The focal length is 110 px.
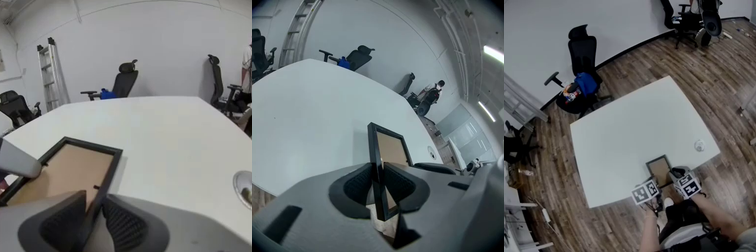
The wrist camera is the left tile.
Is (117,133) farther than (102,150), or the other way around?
(117,133)

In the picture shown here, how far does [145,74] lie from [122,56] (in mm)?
497

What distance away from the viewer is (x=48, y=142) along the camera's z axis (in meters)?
0.239

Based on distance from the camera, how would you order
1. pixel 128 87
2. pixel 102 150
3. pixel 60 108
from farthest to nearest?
pixel 128 87 → pixel 60 108 → pixel 102 150

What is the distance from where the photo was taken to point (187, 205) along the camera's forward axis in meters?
0.104

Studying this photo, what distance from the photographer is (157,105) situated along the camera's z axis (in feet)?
1.437

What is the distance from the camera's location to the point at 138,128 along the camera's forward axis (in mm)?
283

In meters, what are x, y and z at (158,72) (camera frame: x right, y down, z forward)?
(0.597, -0.923, 1.915)

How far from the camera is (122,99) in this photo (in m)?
0.592

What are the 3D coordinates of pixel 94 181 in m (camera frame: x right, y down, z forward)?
(-0.036, 0.067, 0.119)

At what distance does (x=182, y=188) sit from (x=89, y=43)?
235.5 cm

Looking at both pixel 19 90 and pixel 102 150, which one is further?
pixel 19 90

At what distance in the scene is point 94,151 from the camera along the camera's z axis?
15.7cm

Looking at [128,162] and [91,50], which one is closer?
[128,162]

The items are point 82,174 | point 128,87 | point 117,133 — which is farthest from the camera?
point 128,87

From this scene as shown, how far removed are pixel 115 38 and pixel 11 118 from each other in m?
2.286

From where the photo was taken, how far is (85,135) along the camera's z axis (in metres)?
0.263

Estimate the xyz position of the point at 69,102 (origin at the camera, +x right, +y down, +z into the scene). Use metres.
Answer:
(-1.202, -0.546, 2.165)

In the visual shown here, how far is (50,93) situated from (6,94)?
40.93 inches

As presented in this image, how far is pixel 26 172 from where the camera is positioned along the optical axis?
0.079 meters

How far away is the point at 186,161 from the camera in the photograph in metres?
0.169

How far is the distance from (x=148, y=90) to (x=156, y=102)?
1.671 meters

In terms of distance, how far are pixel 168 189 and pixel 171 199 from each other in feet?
0.047
